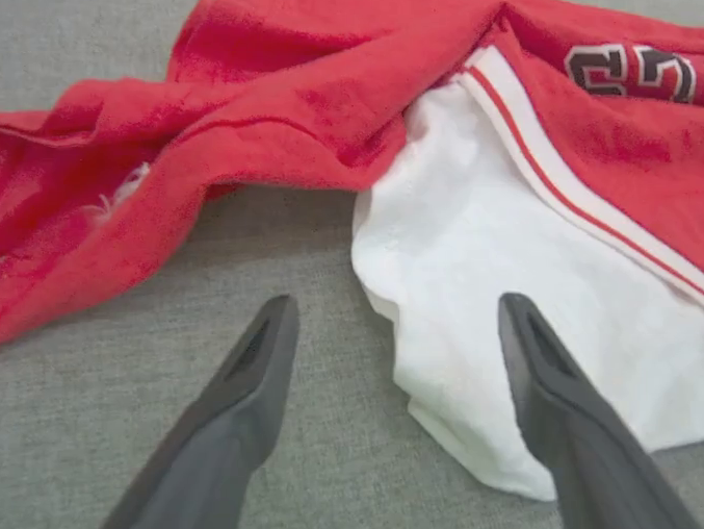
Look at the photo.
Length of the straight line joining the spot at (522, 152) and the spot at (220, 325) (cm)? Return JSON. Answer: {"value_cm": 11.4}
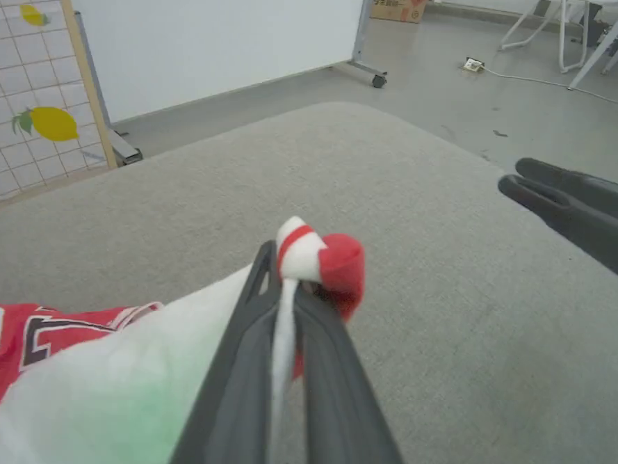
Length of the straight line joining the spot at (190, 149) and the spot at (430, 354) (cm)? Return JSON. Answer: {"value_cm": 32.4}
